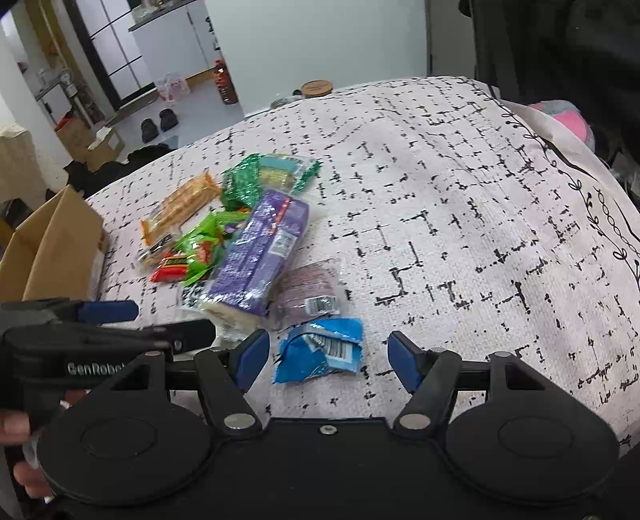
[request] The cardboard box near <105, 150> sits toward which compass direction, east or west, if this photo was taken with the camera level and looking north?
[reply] west
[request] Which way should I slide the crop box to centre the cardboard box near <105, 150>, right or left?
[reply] left
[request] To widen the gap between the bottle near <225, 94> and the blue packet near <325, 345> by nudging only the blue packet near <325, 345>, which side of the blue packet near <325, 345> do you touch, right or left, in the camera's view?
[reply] left
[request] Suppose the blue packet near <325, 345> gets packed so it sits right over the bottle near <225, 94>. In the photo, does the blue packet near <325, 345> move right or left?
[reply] left
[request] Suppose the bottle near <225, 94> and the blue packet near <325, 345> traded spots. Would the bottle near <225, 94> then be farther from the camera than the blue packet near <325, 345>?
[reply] no
